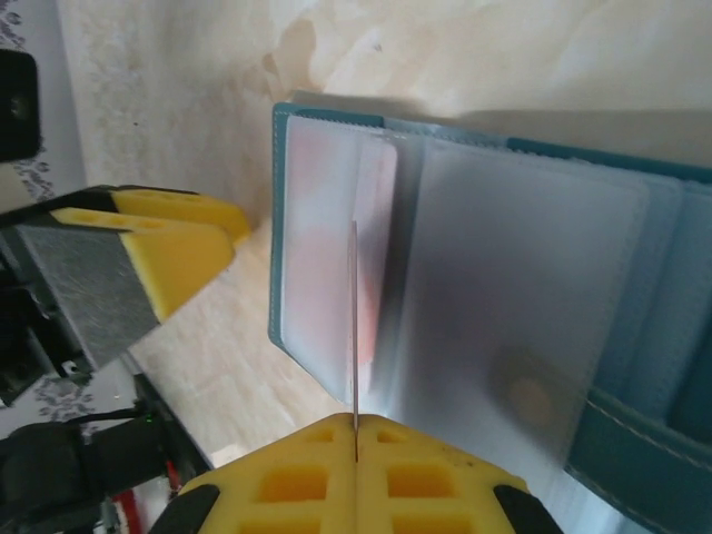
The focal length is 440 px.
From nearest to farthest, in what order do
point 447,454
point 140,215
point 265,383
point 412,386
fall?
point 447,454 → point 412,386 → point 140,215 → point 265,383

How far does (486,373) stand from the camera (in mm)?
110

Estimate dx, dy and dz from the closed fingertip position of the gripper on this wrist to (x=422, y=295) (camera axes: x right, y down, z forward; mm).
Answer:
(18, -29, 30)

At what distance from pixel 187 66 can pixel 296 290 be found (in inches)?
6.35

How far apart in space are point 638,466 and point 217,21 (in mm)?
235

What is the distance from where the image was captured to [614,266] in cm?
8.2

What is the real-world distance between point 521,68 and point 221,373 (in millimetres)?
260

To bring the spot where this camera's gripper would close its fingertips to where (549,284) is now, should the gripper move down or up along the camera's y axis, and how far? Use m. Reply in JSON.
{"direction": "up", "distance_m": 0.033}

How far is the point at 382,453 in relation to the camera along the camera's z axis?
0.07m

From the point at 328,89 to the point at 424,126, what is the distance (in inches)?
1.91

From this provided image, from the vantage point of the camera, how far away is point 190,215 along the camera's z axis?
7.92 inches

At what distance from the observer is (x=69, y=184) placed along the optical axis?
59.9 centimetres

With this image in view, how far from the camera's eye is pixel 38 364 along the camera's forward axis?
0.559 ft

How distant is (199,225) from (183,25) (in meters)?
0.14

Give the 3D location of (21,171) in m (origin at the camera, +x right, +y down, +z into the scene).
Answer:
(-0.439, -0.131, 0.568)

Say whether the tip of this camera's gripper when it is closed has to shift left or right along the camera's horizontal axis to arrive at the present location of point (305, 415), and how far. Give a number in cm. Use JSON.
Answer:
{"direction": "left", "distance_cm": 2.5}

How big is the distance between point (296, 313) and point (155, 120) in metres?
0.22

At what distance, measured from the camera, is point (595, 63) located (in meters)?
0.09

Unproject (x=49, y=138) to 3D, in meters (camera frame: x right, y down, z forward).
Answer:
(-0.408, -0.177, 0.575)

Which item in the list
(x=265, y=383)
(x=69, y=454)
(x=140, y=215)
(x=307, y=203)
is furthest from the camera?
(x=69, y=454)

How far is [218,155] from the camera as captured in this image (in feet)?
0.77

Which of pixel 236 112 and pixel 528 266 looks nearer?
pixel 528 266

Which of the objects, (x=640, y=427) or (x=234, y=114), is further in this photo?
(x=234, y=114)

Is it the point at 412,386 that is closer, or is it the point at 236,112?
the point at 412,386

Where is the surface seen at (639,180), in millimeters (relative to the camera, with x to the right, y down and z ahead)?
(50, -16, 77)

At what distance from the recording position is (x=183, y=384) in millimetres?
380

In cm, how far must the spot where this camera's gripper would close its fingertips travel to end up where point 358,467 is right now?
2.6
